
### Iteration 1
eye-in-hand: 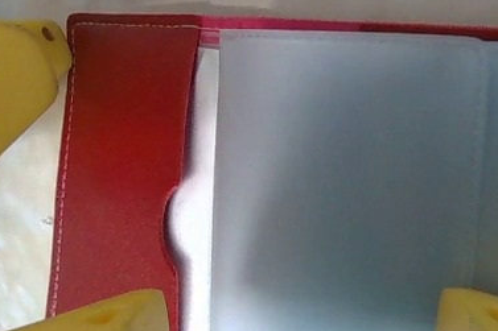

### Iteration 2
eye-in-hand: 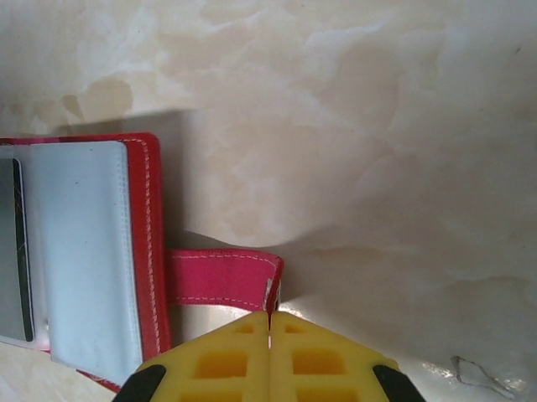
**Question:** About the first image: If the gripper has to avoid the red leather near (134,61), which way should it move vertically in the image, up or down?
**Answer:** down

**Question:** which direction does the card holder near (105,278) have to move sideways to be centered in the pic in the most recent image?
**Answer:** right

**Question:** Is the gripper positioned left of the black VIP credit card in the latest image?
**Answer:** no

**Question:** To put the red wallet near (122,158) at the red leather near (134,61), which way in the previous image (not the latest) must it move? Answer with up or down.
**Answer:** up

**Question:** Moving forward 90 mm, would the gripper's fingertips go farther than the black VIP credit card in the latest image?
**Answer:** yes

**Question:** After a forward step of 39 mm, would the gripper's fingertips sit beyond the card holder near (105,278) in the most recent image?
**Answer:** yes

